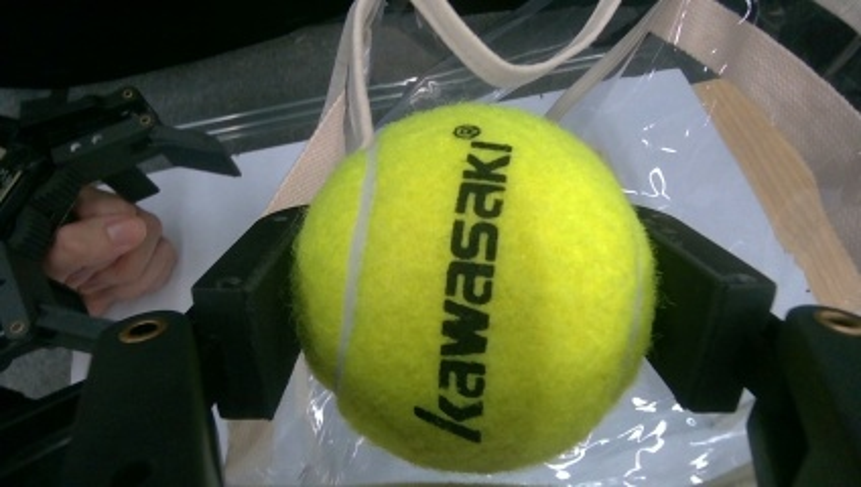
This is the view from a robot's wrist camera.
the ball at (474, 279) span across = 6.4 centimetres
